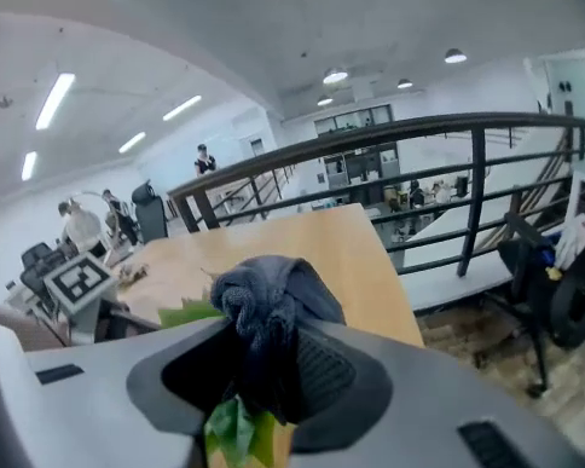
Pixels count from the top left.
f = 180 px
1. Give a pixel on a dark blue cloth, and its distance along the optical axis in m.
[270, 300], 0.09 m
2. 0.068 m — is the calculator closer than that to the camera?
The camera can't see the calculator from here.
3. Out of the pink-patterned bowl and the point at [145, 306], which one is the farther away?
The camera can't see the pink-patterned bowl from here.
